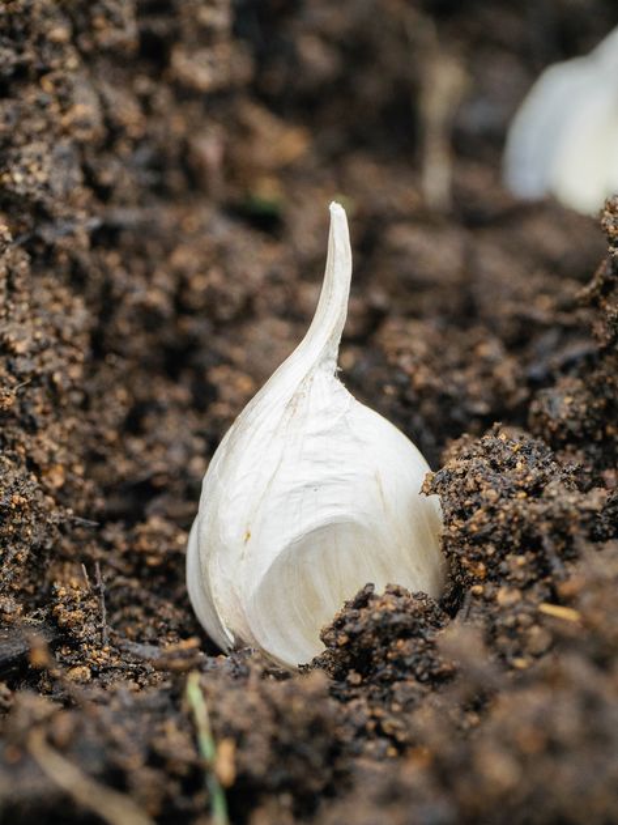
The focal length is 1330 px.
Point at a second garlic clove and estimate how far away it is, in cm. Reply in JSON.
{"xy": [309, 498], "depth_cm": 12.8}
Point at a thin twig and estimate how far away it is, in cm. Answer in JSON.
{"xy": [102, 604], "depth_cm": 13.7}
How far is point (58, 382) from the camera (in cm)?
14.9
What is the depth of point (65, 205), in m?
0.157
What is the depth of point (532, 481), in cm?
12.8
